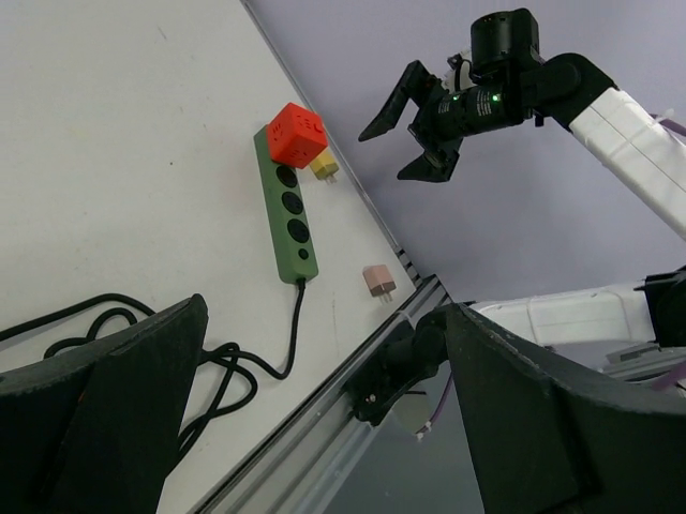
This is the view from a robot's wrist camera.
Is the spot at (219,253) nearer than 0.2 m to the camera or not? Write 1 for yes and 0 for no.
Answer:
0
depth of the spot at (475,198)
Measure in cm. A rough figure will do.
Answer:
~76 cm
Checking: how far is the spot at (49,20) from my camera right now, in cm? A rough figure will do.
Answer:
~47 cm
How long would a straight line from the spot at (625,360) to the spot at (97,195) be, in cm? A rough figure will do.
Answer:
~82 cm
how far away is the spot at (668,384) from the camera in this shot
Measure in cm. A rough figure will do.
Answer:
~65 cm
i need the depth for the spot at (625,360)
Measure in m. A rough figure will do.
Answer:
~0.71 m
